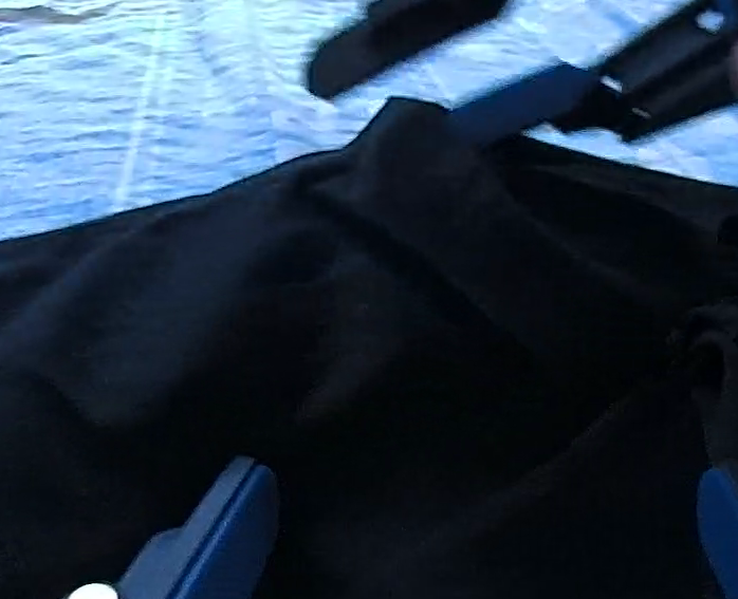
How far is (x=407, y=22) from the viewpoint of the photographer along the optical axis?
107mm

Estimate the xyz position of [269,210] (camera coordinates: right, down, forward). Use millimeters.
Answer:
(-24, -20, 150)

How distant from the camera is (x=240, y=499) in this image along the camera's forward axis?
101mm

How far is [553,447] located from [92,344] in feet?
0.315

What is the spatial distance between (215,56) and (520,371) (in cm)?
20.3

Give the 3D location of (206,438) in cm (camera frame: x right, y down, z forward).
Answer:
(-3.1, 2.6, 11.9)

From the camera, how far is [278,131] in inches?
8.50

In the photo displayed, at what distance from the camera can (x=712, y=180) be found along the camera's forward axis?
213 mm

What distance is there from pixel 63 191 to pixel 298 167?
86 mm

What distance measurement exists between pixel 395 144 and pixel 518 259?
41mm

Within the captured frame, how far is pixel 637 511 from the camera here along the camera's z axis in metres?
0.114

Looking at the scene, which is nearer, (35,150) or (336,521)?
(336,521)

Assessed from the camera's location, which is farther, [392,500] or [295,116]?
[295,116]

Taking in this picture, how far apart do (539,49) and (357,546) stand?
26.1 cm

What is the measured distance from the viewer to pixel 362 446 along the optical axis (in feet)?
0.405

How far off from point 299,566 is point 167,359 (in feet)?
0.151

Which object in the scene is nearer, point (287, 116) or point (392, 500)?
point (392, 500)

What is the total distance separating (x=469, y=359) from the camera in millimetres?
131

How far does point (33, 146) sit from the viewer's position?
0.687 ft

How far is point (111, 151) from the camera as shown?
20.6cm

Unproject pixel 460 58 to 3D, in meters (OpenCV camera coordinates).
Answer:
(0.038, -0.109, 0.277)
